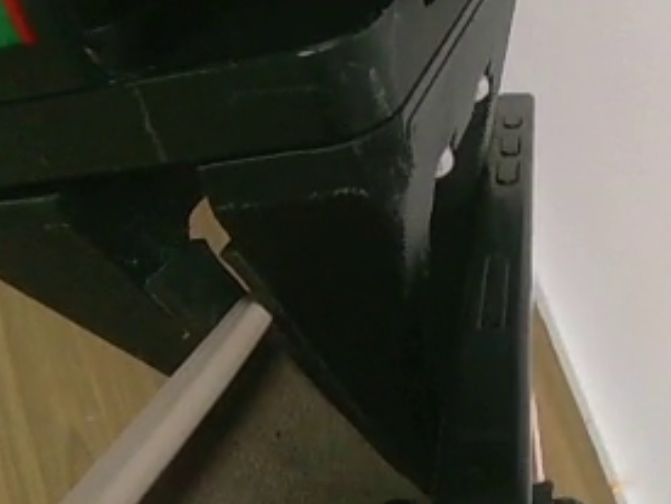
[INFO] closer: pixel (x=378, y=444) or pixel (x=125, y=28): Pixel (x=125, y=28).
[INFO] estimated depth of pixel (x=125, y=366): 35 centimeters.
[INFO] 3D distance between pixel (x=378, y=444) and pixel (x=42, y=490): 22 centimeters.
[INFO] closer one (pixel (x=42, y=490), pixel (x=115, y=6)): Pixel (x=115, y=6).
